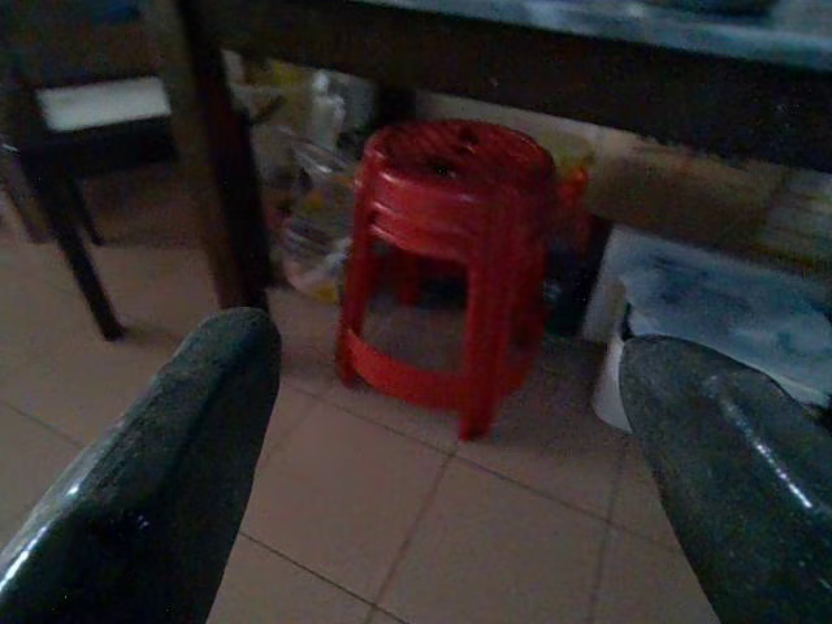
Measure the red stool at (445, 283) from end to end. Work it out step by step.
Real span ≈ 48.8 cm
Opposite edges: (432, 406), (464, 121)
Span in the image = sqrt((464 - 432)^2 + (406 - 121)^2) = 287 px
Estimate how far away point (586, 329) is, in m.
1.13
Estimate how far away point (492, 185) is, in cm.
72.2
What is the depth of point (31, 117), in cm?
90.8
